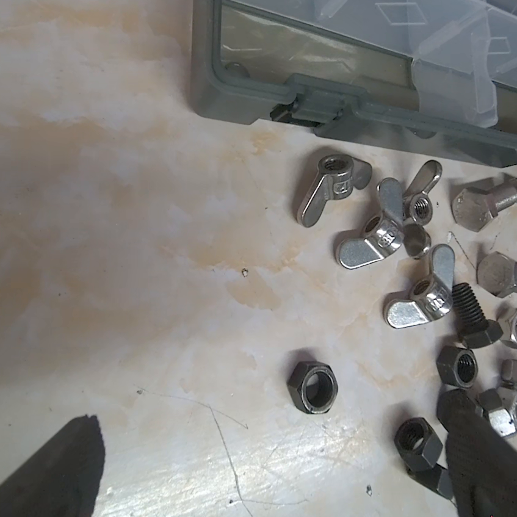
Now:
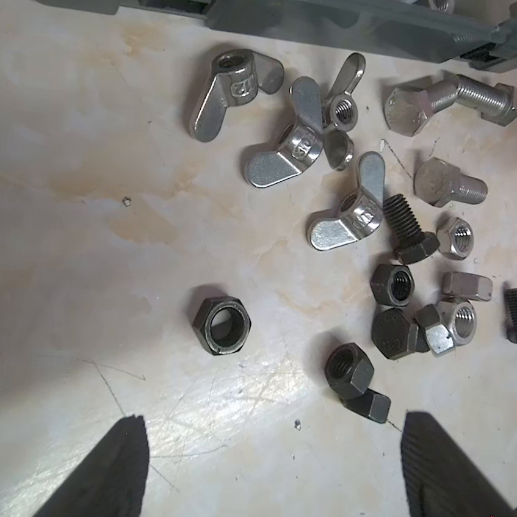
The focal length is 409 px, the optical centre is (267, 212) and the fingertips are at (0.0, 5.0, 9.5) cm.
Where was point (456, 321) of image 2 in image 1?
[516, 408]
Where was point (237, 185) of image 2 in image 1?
[329, 265]
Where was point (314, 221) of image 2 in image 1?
[390, 301]
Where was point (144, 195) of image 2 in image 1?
[258, 267]
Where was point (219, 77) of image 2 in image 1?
[325, 177]
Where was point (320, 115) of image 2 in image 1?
[401, 210]
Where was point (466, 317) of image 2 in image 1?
out of view
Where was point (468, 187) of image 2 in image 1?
out of view
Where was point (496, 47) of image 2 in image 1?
out of view
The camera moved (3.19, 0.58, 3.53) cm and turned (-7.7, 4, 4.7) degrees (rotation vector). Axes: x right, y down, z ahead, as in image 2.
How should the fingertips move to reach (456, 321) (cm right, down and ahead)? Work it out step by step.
Match in image 1: (516, 408)
Lens distortion: small
With the camera's turn undone = (516, 408) rotated by (7.7, -4, -4.7) degrees = (479, 320)
Parallax in x = 479 - 456 = 23 px
Pixels from centre = 479 - 267 = 212 px
Depth = (focal length * move right - pixels from centre * move ahead) / parallax = (409 * 3.19 - 212 * 3.53) / 23 = (1304.71 - 748.36) / 23 = 556.35 / 23 = 24.2 cm
Right of the camera ~ 11.2 cm
Down from the camera ~ 6.0 cm
Offset = (right, down, depth) - fingertips = (11.2, 6.0, 24.2) - (0.0, 5.0, 9.5) = (11.2, 1.0, 14.7) cm
Between the fingers? no
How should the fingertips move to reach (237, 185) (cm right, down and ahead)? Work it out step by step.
Match in image 1: (329, 265)
Lens distortion: small
With the camera's turn undone = (329, 265) rotated by (7.7, -4, -4.7) degrees = (302, 206)
Parallax in x = 302 - 237 = 65 px
Pixels from centre = 302 - 267 = 35 px
Depth = (focal length * move right - pixels from centre * move ahead) / parallax = (409 * 3.19 - 35 * 3.53) / 65 = (1304.71 - 123.55) / 65 = 1181.16 / 65 = 18.2 cm
Right of the camera = (x - centre x) * depth / focal length = (237 - 267) * 18.2 / 409 = -1.3 cm
Down from the camera = (y - centre y) * depth / focal length = (185 - 212) * 18.2 / 409 = -1.2 cm
Offset = (right, down, depth) - fingertips = (-1.3, -1.2, 18.2) - (0.0, 5.0, 9.5) = (-1.3, -6.2, 8.7) cm
Between the fingers? no
